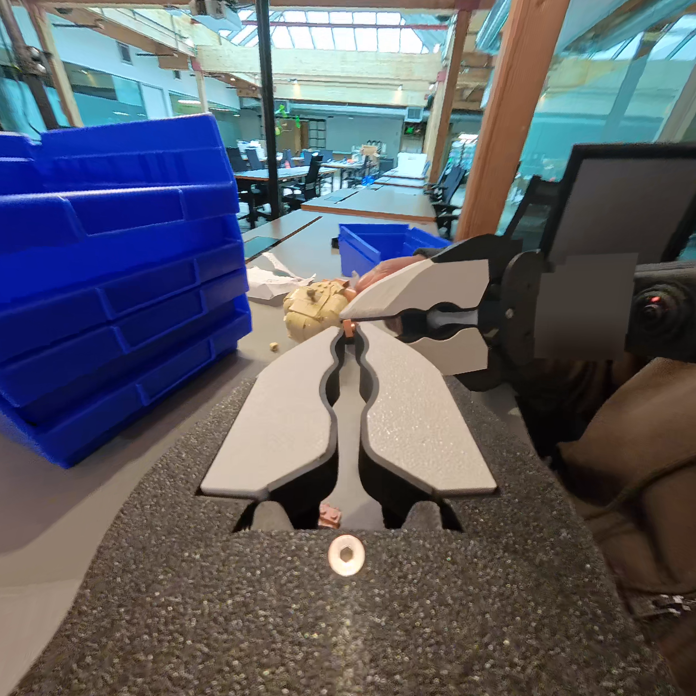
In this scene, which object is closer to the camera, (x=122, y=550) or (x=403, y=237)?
(x=122, y=550)

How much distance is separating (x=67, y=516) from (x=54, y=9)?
8.744m

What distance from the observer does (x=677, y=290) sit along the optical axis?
132 millimetres

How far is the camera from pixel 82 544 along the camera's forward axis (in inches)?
7.11

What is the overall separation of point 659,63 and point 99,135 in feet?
14.168

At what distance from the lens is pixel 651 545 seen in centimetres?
20.2

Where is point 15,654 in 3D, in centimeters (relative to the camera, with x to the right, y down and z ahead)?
(-15.4, 14.1, 13.9)

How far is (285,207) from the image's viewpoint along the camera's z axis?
4514 millimetres

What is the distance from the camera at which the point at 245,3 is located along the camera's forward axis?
4.696 meters

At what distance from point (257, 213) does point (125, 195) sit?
4.783 m

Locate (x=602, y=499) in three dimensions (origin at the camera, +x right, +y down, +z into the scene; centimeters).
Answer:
(21.6, 12.9, 25.4)

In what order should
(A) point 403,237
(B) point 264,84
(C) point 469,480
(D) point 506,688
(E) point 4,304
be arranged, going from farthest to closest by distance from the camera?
(B) point 264,84, (A) point 403,237, (E) point 4,304, (C) point 469,480, (D) point 506,688

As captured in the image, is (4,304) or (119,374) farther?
(119,374)

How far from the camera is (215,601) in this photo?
45mm

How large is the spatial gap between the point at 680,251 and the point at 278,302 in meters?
0.788

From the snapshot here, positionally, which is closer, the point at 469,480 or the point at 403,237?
the point at 469,480

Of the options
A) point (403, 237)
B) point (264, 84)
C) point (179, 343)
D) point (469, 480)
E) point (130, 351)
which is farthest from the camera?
point (264, 84)

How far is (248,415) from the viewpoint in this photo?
0.082 metres

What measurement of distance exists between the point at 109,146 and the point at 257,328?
237 millimetres

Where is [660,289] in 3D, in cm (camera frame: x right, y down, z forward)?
(14.4, -2.7, 13.8)

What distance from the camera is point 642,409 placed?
0.269 meters

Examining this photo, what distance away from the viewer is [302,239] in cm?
114.4
